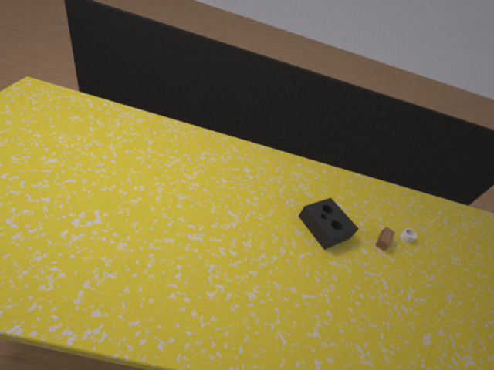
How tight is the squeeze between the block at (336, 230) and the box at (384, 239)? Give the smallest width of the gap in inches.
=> around 2.5 in
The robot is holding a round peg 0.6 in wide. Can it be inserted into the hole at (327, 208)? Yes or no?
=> yes
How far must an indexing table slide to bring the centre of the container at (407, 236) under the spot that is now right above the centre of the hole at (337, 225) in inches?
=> around 9.1 in
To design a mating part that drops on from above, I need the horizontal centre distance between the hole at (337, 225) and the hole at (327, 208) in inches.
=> around 1.9 in
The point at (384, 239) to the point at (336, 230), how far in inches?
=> around 5.3 in
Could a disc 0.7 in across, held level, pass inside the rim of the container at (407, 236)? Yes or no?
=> yes
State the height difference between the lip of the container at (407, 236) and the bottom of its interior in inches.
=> around 0.6 in
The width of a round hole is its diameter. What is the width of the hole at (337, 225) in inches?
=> around 1.1 in
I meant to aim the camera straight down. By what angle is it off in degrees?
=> around 47°
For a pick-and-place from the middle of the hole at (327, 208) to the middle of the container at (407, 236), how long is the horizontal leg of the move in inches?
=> around 9.5 in
